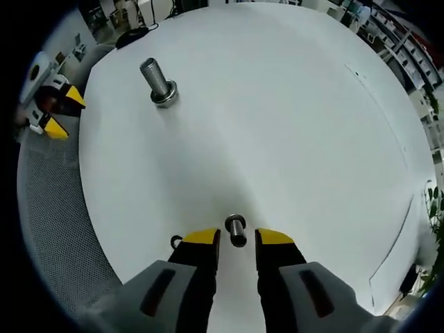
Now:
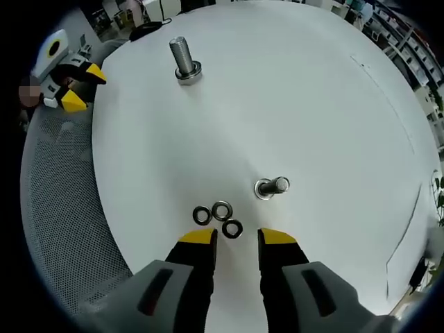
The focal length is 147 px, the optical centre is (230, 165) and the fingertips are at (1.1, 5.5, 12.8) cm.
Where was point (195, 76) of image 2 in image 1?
[171, 98]
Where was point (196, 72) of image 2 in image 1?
[171, 94]
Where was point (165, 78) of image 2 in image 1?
[143, 98]
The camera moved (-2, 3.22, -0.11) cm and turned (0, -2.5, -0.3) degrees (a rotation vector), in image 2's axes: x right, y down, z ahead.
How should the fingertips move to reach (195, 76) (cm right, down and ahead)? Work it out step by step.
Match in image 1: (171, 98)
Lens distortion: too large to triangulate
Depth by eye ≈ 15.8 cm
Right of the camera ≈ -4.5 cm
Down from the camera ≈ -11.4 cm
From the fingertips = (right, down, depth) − fingertips = (-4.5, -11.4, 15.8) − (1.1, 5.5, 12.8) = (-5.6, -16.9, 3.0) cm
Between the fingers? no
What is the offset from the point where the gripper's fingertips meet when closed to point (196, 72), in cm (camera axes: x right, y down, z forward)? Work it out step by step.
Match in image 1: (171, 94)
Lens distortion: too large to triangulate
Depth by eye ≈ 15.5 cm
Right of the camera ≈ -4.3 cm
Down from the camera ≈ -11.8 cm
From the fingertips = (right, down, depth) − fingertips = (-4.3, -11.8, 15.5) − (1.1, 5.5, 12.8) = (-5.4, -17.3, 2.7) cm
Between the fingers? no
